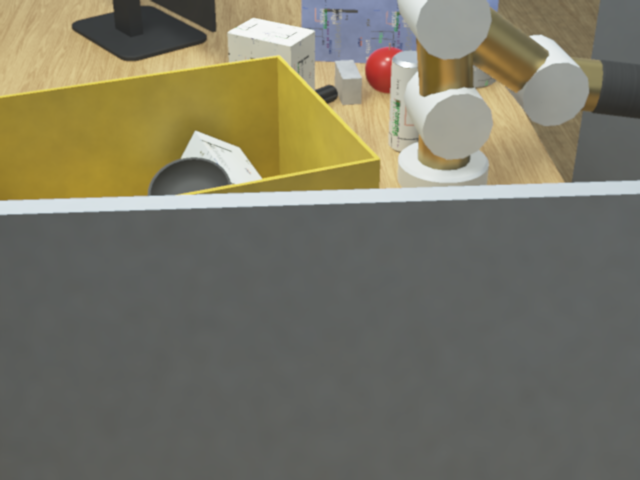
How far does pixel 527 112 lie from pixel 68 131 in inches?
22.90

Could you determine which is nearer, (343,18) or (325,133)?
(325,133)

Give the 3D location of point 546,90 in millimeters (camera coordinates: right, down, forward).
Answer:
(292, -193, 1287)

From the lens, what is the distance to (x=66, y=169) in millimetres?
1209

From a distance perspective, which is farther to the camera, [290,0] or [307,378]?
[290,0]

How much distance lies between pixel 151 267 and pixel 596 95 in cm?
76.0

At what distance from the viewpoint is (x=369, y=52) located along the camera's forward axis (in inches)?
65.16

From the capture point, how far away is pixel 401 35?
163.4 centimetres

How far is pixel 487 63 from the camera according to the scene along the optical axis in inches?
48.75

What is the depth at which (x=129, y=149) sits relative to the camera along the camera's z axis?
1.227 m

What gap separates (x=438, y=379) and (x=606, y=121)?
227.4 centimetres

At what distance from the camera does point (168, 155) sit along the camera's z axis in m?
1.252

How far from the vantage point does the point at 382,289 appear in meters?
0.788

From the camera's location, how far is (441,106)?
1.208m

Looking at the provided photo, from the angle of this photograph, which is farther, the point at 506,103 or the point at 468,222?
the point at 506,103

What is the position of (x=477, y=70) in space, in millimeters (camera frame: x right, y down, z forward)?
(246, -265, 1557)

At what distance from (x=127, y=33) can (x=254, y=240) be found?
109.0cm
